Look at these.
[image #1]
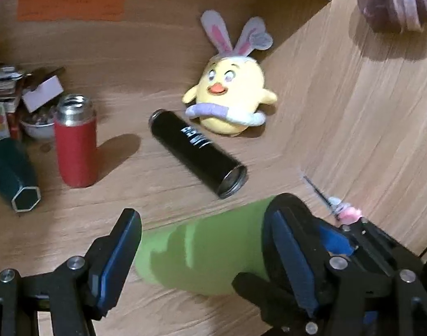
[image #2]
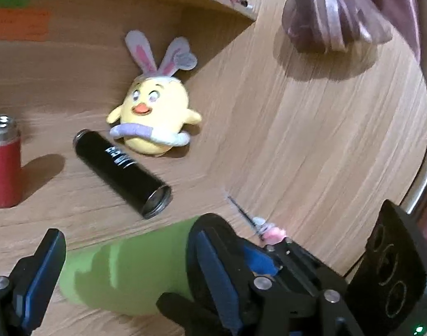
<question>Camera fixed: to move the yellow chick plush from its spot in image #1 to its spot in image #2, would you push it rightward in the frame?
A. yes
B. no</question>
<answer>B</answer>
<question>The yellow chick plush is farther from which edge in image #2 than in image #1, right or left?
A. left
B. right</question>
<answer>B</answer>
